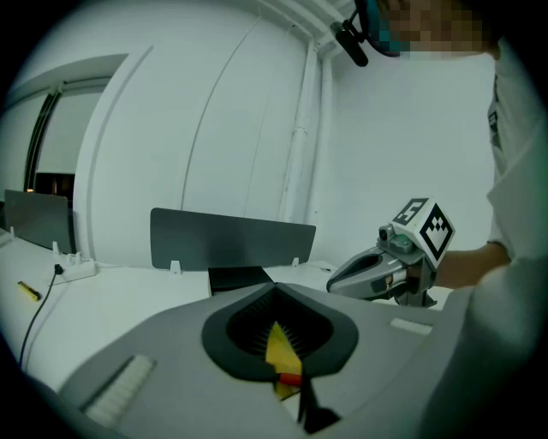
(1) Report the depth value at the surface at column 303, row 115.
Options: 663 mm | 327 mm | 161 mm | 79 mm
Solution: 663 mm
(2) Report the depth value at the surface at column 357, row 118.
Options: 746 mm | 1408 mm
Solution: 746 mm
(3) Report the depth value at the surface at column 318, row 303.
Options: 138 mm | 65 mm
Solution: 65 mm
(4) Report the depth value at the surface at column 182, row 208.
Options: 501 mm | 293 mm | 171 mm | 100 mm
Solution: 501 mm
(5) Report the depth value at the surface at column 368, row 188.
Options: 491 mm | 984 mm | 695 mm
Solution: 695 mm
(6) Report the depth value at the surface at column 169, row 139.
Options: 120 mm | 64 mm | 223 mm | 414 mm
Solution: 414 mm
